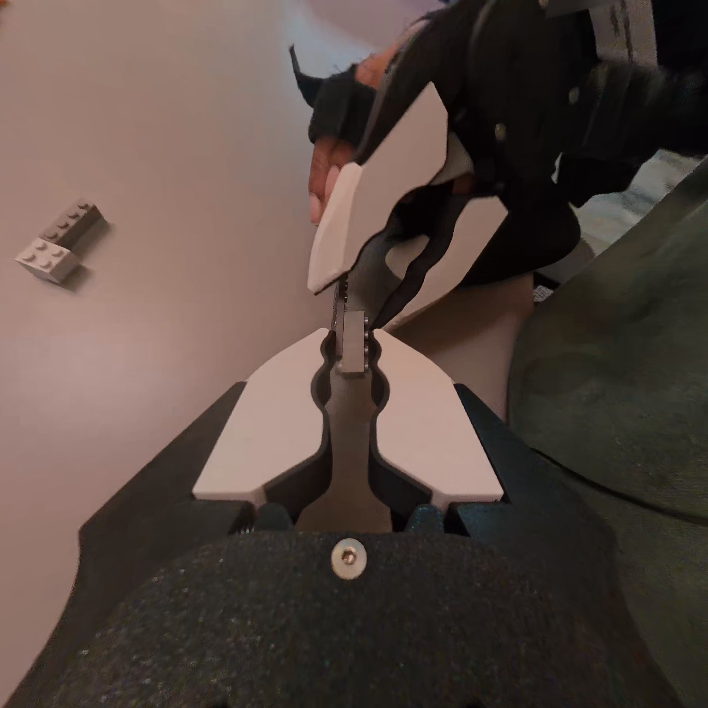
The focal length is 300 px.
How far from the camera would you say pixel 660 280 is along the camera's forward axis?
15.5 cm

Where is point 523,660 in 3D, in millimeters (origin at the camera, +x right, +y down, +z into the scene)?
(23, 41, 40)

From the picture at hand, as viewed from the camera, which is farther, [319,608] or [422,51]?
[422,51]

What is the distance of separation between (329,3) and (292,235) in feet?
1.085

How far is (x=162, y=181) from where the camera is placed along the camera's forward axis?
199 millimetres

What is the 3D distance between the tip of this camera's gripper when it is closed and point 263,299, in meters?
0.077

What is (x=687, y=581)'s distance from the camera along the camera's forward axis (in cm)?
10.2

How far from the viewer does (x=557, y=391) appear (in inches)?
6.67

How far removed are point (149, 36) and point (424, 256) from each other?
0.300 metres

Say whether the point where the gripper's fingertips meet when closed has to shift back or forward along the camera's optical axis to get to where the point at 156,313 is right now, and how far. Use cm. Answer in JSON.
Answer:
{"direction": "forward", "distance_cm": 2.6}

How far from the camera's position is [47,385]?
144mm

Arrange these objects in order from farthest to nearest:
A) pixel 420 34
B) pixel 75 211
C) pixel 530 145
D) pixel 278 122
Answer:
pixel 278 122 > pixel 75 211 > pixel 530 145 > pixel 420 34

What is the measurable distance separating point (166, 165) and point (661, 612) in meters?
0.341

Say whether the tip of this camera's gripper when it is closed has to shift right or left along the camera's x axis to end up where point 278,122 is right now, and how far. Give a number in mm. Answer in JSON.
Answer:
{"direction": "left", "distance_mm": 62}

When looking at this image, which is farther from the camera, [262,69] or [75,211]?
[262,69]

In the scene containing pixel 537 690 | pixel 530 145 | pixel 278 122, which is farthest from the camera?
pixel 278 122

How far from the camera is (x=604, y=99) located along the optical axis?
0.184 meters

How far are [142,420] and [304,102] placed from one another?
288 millimetres

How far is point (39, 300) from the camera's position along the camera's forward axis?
156 mm

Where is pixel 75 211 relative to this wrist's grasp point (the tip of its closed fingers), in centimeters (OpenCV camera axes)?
(-15.1, -6.8, 1.9)

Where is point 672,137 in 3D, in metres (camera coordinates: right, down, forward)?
(0.226, -0.154, 0.211)

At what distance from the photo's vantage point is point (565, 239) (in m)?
0.265

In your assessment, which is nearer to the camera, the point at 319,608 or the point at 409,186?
the point at 319,608

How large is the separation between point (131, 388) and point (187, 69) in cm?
26.4

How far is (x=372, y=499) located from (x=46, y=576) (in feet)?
0.471

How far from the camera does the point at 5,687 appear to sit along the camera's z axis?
10.9 centimetres

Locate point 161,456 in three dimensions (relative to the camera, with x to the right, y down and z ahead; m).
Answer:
(-0.045, 0.024, 0.069)
